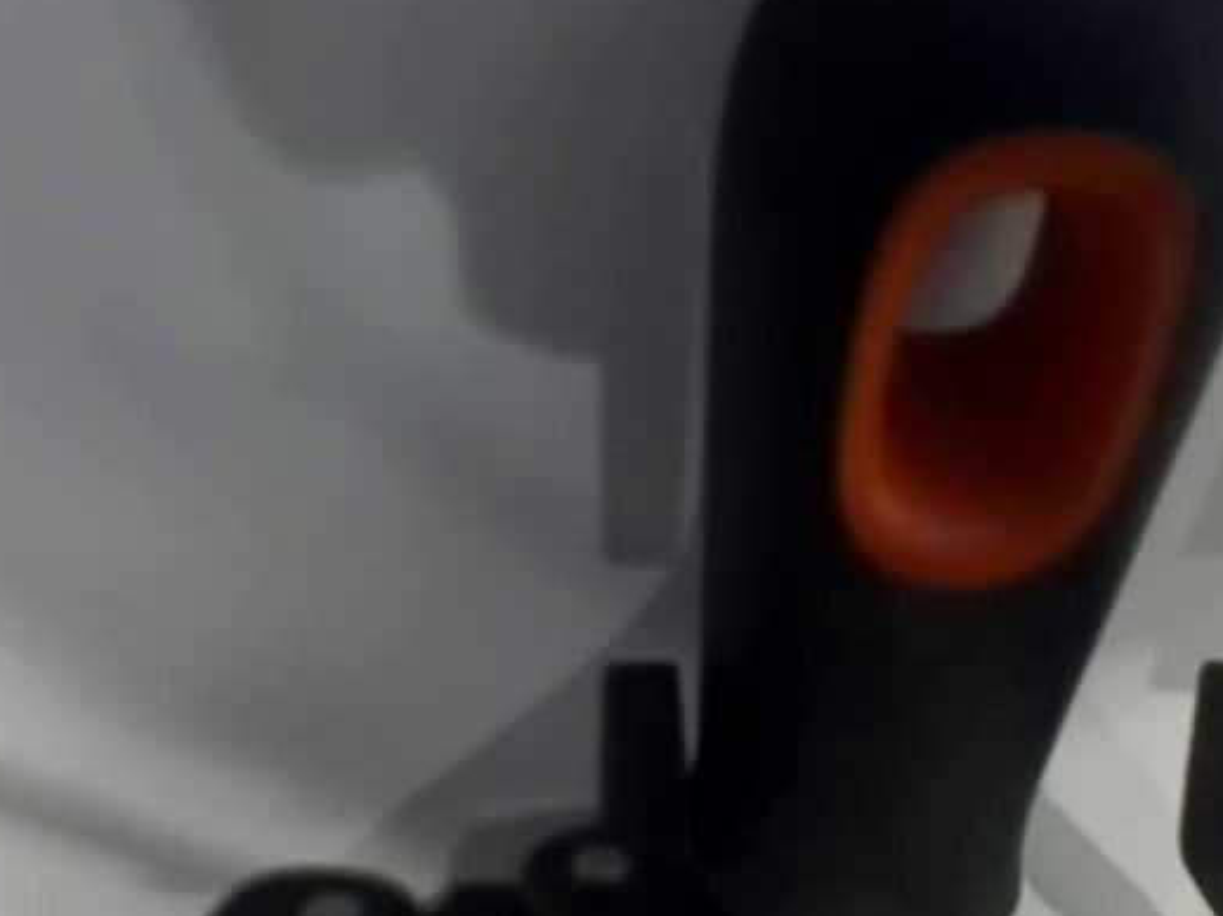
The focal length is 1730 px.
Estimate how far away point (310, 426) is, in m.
0.150
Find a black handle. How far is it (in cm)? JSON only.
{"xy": [1023, 36], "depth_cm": 10.0}
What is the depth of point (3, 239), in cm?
13.2
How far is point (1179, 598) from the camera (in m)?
0.174
